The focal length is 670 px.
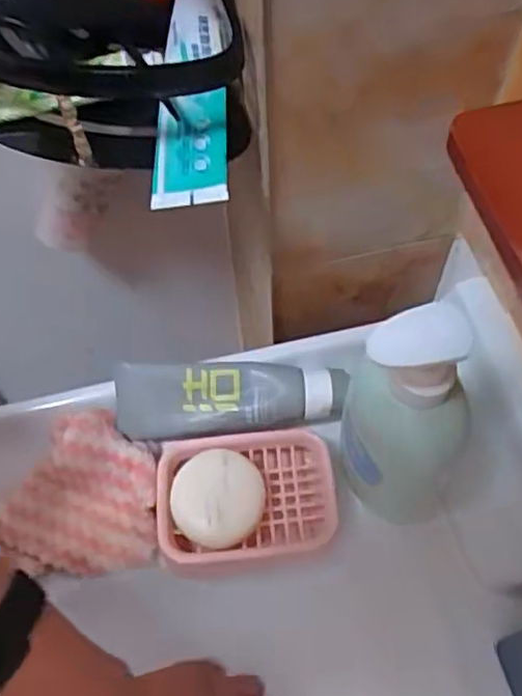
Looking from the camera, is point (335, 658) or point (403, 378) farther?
point (335, 658)

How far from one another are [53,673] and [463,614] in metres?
0.309

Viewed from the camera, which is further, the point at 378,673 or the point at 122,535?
the point at 378,673

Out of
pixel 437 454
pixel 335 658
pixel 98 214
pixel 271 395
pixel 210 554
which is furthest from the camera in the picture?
pixel 98 214

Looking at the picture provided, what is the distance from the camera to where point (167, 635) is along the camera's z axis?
0.568 m

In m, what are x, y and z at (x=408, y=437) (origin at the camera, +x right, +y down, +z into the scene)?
(0.087, 0.053, 0.400)

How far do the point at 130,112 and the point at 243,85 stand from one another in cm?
7.1

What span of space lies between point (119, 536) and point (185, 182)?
0.818ft

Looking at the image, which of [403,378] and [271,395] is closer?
[403,378]

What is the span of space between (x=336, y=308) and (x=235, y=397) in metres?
0.143

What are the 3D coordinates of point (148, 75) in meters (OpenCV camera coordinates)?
(-0.058, -0.141, 0.341)

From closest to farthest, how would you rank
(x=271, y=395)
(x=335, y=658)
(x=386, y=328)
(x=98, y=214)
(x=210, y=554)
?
(x=386, y=328) → (x=210, y=554) → (x=271, y=395) → (x=335, y=658) → (x=98, y=214)

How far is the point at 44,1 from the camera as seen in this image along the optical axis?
45.3 cm

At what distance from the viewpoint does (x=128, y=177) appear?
57.6 cm

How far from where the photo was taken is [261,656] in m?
0.564

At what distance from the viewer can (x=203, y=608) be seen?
569 mm

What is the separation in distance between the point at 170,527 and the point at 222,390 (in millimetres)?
100

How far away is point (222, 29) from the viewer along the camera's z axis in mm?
397

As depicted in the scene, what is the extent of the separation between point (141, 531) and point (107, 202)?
0.956ft

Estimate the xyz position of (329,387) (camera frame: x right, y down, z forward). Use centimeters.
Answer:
(5.1, 2.9, 50.3)

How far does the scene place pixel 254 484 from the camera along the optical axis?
465mm

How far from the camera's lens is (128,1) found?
445 millimetres

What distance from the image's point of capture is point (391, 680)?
0.547m
